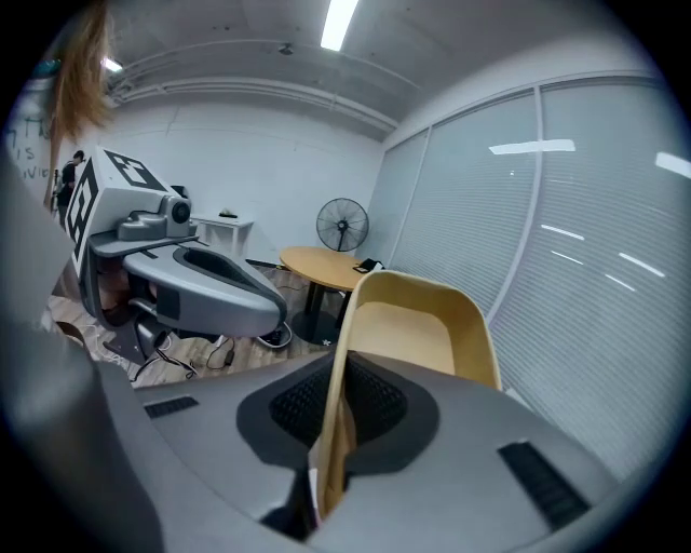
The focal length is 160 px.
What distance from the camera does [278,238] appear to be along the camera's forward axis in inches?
99.71

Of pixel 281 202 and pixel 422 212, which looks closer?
pixel 422 212

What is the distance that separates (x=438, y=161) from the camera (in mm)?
1118

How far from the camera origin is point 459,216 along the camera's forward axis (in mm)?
922

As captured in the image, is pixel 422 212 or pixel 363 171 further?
pixel 363 171

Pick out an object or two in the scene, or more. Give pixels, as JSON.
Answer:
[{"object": "tan container", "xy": [416, 325]}]

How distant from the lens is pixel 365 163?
2.356 m

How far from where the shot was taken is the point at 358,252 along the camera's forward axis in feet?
8.282

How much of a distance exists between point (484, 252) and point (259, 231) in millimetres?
2801

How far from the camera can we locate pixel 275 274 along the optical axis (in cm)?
250.1

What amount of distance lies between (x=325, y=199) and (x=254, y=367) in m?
2.396

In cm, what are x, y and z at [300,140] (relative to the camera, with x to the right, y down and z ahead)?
(-71.0, -202.4, 203.4)

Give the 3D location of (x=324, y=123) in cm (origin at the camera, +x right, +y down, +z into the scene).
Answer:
(-35.7, -234.8, 200.7)

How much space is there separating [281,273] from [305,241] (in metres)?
0.673

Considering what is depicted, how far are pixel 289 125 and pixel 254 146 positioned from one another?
2.044ft

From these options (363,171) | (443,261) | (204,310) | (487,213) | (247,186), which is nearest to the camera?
(204,310)

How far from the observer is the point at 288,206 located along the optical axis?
2382mm

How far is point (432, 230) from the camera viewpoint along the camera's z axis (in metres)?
1.152
